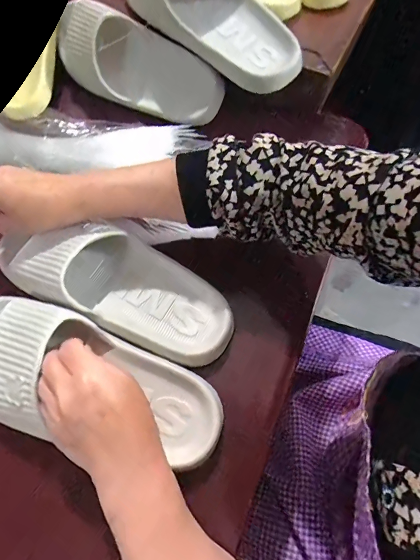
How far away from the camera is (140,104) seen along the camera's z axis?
50.1 cm

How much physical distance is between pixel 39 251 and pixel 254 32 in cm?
38.3

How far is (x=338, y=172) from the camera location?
280mm

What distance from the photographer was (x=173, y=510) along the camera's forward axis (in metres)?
0.287

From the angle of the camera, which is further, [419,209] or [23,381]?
[23,381]

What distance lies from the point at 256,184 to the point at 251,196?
11 mm

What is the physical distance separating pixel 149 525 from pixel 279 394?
354 mm

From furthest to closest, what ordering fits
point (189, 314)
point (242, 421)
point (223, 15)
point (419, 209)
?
point (242, 421), point (223, 15), point (189, 314), point (419, 209)

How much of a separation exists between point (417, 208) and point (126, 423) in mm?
258

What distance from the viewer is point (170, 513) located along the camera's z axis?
28.5cm

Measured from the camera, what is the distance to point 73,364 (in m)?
0.290

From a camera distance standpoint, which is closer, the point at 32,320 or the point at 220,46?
the point at 32,320

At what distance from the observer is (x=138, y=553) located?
0.271 meters

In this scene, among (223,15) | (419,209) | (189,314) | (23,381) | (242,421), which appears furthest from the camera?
(242,421)

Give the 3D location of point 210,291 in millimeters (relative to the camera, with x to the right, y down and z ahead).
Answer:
(0, 12, 384)

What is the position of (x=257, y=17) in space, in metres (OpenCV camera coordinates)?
(0.061, -0.340, 0.451)

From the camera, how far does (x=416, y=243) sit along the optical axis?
24.3 centimetres

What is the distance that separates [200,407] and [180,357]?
0.164ft

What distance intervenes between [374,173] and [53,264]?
0.945ft

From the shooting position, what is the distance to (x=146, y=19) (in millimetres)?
464

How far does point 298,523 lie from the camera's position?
1.633 feet

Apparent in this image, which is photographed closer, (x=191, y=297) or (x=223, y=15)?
(x=191, y=297)

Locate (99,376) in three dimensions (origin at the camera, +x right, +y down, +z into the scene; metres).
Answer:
(-0.087, 0.075, 0.288)
